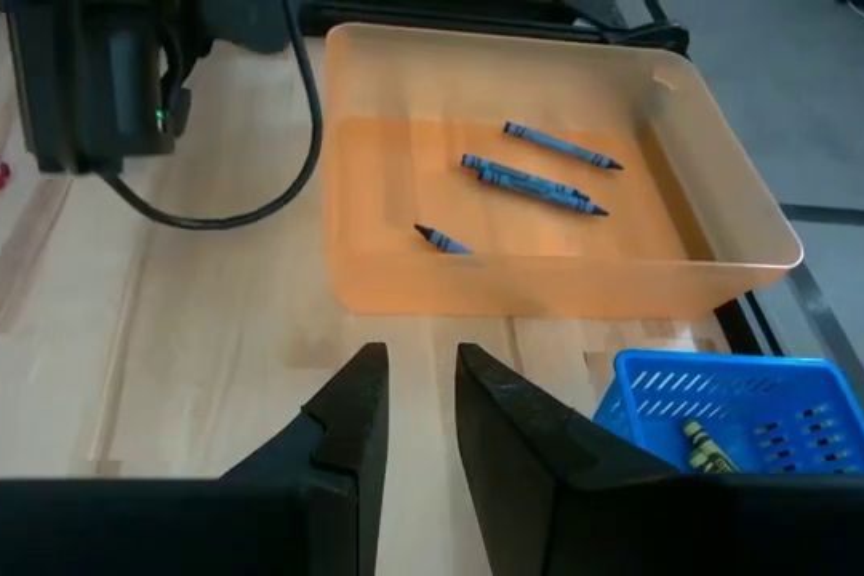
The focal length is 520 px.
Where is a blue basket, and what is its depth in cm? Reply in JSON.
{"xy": [775, 407], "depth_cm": 26.4}
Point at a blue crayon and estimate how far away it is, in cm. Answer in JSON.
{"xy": [519, 130], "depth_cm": 38.7}
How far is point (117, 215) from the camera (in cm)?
31.3
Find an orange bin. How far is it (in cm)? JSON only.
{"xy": [693, 242], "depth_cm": 34.5}
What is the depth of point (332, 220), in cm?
32.7
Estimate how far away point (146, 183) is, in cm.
32.9
